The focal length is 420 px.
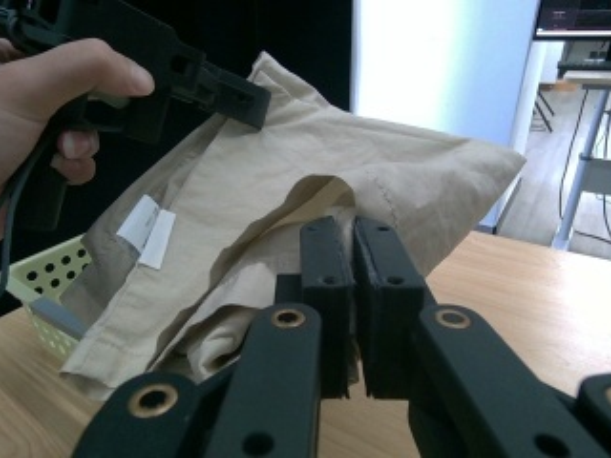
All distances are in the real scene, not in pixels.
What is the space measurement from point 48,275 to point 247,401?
1.241 feet

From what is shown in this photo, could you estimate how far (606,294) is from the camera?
0.429 metres

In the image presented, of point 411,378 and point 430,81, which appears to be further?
point 430,81

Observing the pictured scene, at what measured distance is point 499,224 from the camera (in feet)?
6.241

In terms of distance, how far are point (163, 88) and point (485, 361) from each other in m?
0.191

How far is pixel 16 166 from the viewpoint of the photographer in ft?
0.557

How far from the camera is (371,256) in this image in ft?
0.290

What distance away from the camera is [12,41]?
160 mm

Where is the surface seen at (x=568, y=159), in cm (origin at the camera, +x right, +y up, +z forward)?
(184.8, 49.1, 288.6)

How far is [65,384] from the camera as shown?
33.1 cm

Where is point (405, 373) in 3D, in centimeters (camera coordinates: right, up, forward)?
(1.9, -2.7, 7.9)

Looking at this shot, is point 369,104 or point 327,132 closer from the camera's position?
point 327,132

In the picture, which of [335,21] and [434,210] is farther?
[335,21]

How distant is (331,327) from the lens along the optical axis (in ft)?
0.261

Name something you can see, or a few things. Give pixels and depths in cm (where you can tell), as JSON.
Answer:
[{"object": "cloth", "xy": [363, 180]}, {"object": "small white label", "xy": [147, 229], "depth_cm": 21.6}]

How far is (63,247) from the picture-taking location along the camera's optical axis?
0.370m

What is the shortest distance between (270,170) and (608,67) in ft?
5.747

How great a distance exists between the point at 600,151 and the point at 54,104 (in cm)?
202.0
